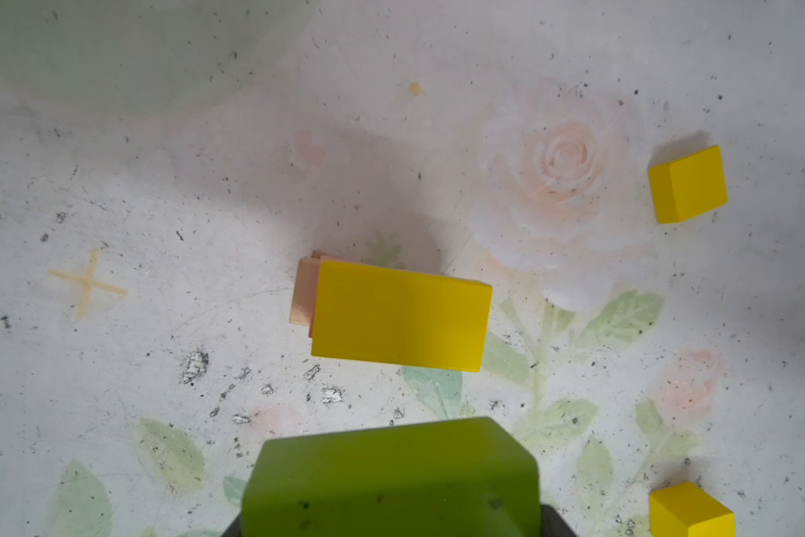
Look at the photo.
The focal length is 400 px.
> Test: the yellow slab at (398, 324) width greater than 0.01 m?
Yes
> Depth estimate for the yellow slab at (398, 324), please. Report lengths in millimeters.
About 136 mm from the camera.
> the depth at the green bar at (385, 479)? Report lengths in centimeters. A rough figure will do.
It's roughly 8 cm from the lens.
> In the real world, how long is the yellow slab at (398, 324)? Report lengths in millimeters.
around 58 mm
